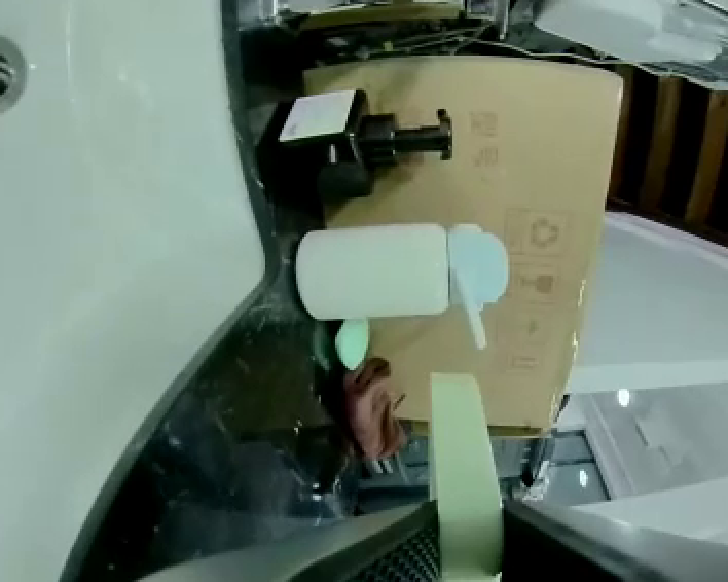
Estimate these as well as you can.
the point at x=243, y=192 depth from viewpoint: 25 cm
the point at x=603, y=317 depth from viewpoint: 79 cm
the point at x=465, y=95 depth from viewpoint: 28 cm
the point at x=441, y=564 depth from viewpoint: 7 cm
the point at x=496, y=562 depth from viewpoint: 7 cm
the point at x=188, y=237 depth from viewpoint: 20 cm
